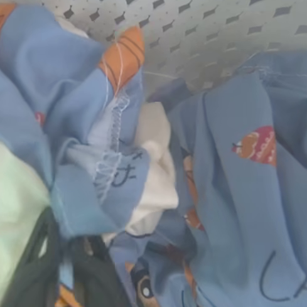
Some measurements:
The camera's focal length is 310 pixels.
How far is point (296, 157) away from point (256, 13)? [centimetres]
6 centimetres.
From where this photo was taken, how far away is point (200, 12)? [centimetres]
14 centimetres.
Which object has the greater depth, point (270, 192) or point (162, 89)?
Point (162, 89).
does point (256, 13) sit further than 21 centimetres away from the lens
No.
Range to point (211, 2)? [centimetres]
13 centimetres.
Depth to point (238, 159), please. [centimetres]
12 centimetres.
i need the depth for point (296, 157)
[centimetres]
14 centimetres.
